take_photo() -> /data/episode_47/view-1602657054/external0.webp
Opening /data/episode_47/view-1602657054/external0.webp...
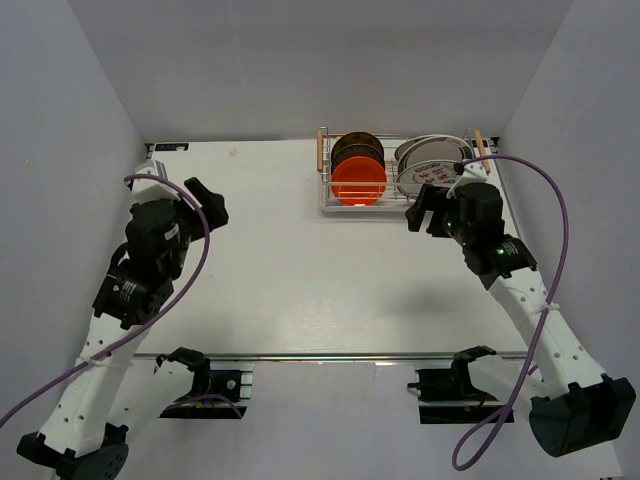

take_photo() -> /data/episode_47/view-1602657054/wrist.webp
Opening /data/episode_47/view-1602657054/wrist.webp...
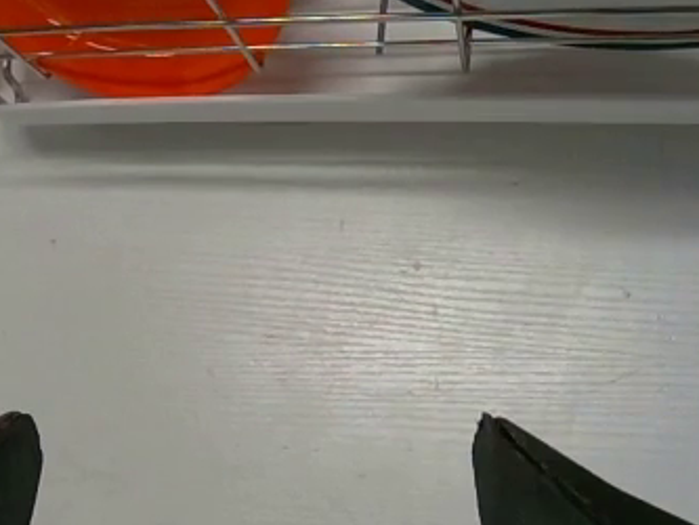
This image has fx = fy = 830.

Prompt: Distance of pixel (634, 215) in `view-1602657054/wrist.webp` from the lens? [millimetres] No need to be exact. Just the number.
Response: 366

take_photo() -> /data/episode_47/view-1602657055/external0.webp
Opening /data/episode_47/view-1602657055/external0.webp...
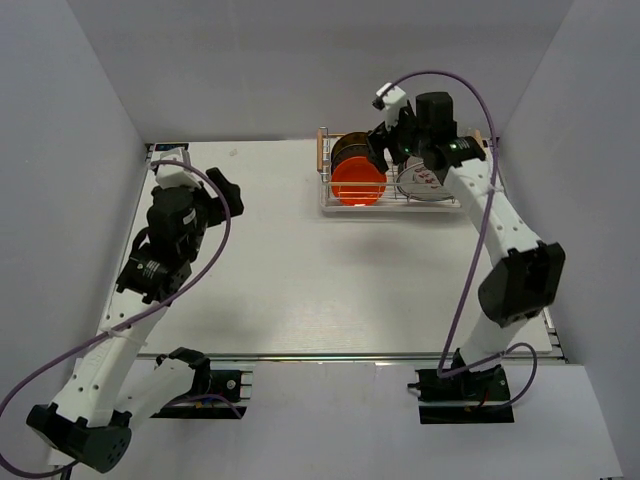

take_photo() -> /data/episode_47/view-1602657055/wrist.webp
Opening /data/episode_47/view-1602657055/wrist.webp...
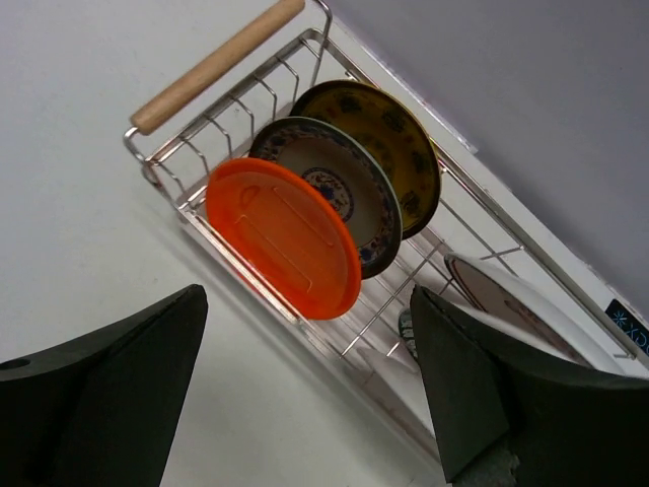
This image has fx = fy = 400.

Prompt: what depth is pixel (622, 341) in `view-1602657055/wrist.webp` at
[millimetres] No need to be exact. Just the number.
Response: 313

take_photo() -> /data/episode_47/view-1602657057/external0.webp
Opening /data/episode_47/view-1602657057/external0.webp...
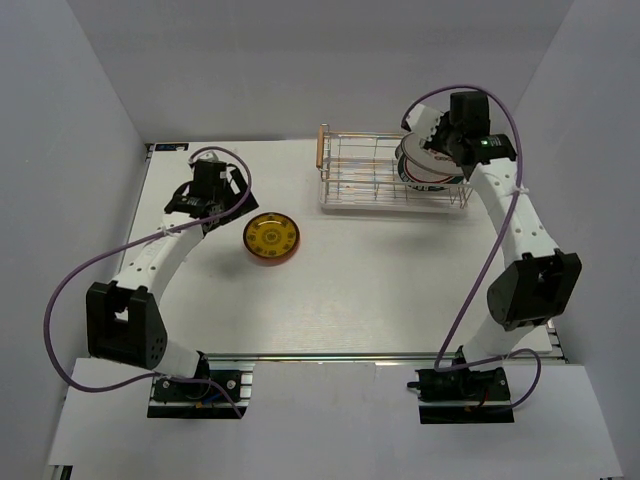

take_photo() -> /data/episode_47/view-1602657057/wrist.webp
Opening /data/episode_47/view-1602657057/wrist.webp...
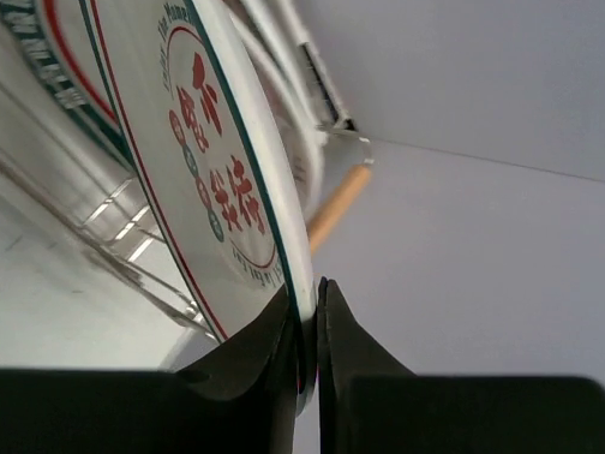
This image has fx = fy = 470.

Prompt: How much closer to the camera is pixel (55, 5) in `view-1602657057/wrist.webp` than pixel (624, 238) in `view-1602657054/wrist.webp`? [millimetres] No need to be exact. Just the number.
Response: 114

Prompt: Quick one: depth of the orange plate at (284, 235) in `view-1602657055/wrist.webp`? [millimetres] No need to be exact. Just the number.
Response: 315

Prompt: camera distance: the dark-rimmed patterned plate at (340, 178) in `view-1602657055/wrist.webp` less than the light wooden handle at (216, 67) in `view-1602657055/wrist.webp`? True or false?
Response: False

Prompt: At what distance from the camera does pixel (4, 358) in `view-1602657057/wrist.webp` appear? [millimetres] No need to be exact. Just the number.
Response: 364

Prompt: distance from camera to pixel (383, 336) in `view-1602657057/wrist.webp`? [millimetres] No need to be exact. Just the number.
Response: 445

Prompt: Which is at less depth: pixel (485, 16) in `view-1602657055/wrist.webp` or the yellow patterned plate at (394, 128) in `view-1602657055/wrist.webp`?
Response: yellow patterned plate at (394, 128) in `view-1602657055/wrist.webp`

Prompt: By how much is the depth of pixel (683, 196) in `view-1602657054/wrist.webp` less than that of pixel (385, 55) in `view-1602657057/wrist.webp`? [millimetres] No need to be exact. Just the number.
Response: 118

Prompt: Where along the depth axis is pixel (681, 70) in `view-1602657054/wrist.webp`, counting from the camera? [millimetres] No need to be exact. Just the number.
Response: 358

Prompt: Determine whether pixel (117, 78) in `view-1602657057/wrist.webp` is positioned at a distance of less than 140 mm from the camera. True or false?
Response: False

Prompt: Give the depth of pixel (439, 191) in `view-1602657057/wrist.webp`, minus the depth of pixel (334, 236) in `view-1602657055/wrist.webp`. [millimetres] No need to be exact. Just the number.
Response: 240

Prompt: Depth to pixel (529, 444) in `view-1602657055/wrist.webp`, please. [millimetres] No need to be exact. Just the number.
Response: 65

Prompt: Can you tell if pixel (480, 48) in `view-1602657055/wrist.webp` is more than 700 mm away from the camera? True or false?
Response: False

